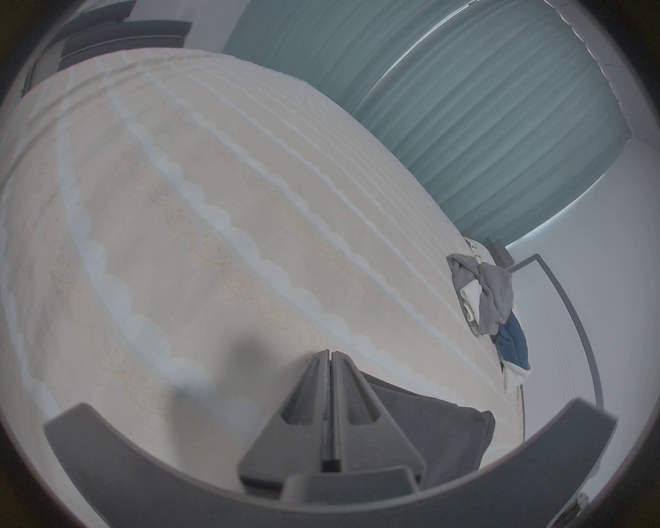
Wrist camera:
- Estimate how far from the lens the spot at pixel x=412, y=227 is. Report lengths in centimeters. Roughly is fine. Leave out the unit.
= 35
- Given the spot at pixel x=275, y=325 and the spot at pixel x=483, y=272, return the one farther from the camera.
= spot at pixel x=483, y=272
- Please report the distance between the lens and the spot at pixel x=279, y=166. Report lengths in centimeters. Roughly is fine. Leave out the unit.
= 18
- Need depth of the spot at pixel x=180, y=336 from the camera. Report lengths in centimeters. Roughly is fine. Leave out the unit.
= 7
